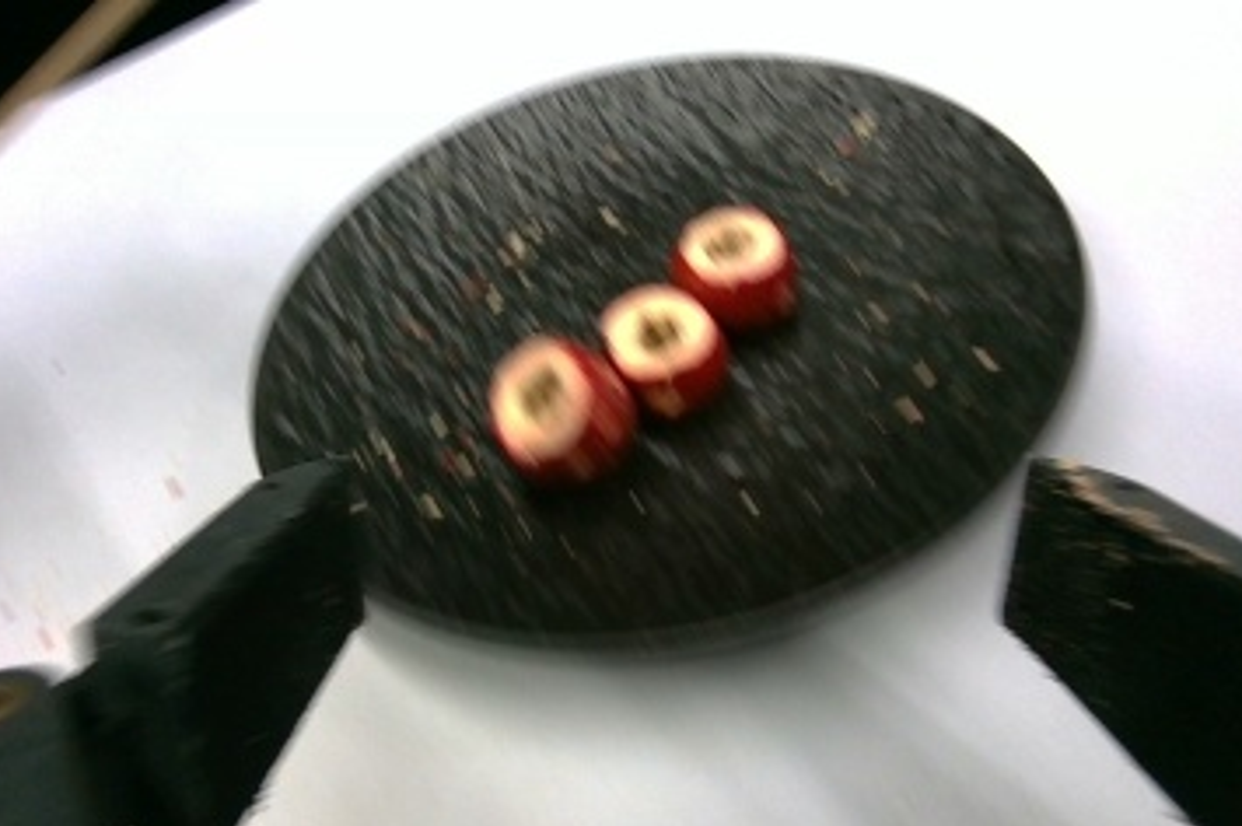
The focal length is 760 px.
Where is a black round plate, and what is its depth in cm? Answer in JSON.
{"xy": [879, 411], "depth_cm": 16.5}
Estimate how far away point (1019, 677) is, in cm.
14.1
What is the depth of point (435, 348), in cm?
21.3
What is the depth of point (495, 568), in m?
0.158
